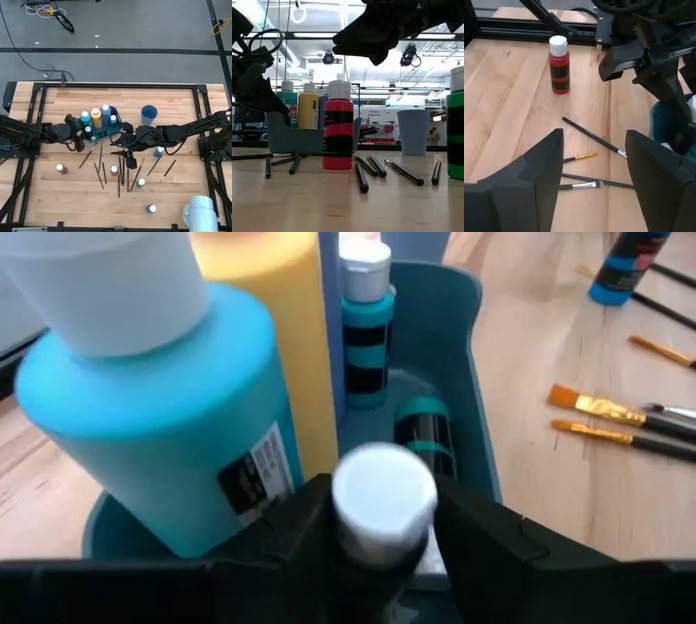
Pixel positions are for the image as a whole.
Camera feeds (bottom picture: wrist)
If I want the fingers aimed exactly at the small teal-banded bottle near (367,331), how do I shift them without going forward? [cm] Left by 0.1 cm; up by 4.1 cm
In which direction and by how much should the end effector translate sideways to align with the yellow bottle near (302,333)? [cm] Left by 2.6 cm
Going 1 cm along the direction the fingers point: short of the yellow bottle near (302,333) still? Yes
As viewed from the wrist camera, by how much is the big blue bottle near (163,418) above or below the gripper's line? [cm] Up by 3.7 cm
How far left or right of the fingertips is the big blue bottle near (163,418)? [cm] Left by 4.1 cm
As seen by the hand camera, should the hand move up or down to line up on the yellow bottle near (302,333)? Up
